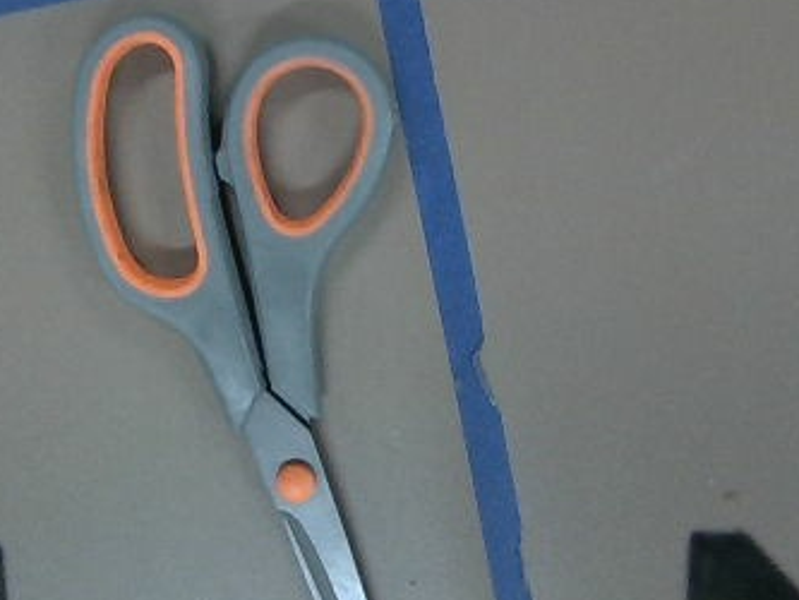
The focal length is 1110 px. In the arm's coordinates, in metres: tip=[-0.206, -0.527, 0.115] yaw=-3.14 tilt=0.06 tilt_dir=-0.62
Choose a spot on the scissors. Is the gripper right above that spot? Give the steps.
Scissors: pixel (243, 310)
Going straight down, the gripper lands at: (331, 356)
Gap right in the image ≈ -0.021 m
Gap up in the image ≈ 0.013 m
Image right, in the arm's axes = (cos(yaw), sin(yaw)) = (cos(-3.14), sin(-3.14)) = (-1.000, -0.002)
Image up, in the arm's axes = (-sin(yaw), cos(yaw)) = (0.002, -1.000)
Move = gap right * image right + gap up * image up = -0.021 * (-1.000, -0.002) + 0.013 * (0.002, -1.000) = (0.021, -0.013) m
New position = tip + move = (-0.206, -0.527) + (0.021, -0.013) = (-0.185, -0.540) m
Length of the move = sqrt(0.021^2 + (-0.013)^2) = 0.025 m
Lined up (within 0.02 m)? 0.025 >= 0.02, so no
